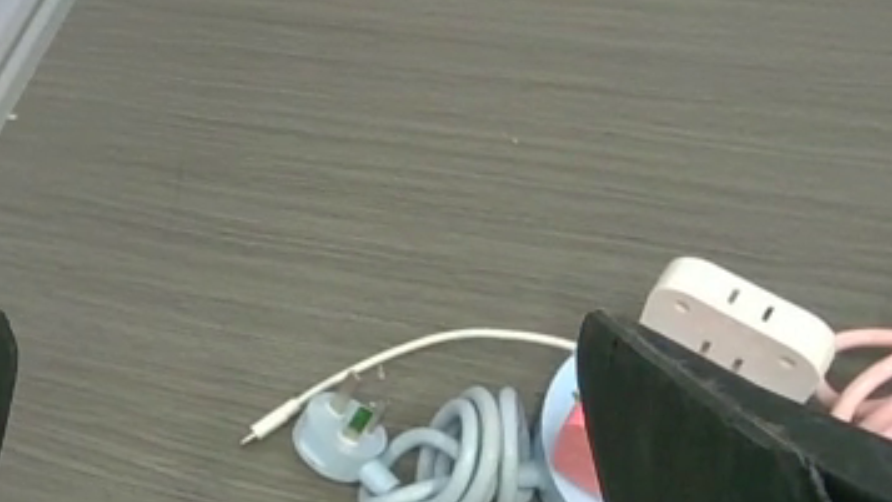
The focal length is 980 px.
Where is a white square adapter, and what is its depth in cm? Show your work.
Position in the image: (718, 313)
Opposite edges: (658, 284), (826, 371)
Size in the image = sqrt((826 - 658)^2 + (371 - 284)^2) = 189 px
Actual size: about 6.2 cm
Depth = focal length * actual size / size in the image = 980 * 6.2 / 189 = 32.1 cm
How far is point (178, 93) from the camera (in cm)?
54.7
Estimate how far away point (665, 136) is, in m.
0.493
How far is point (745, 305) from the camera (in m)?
0.341
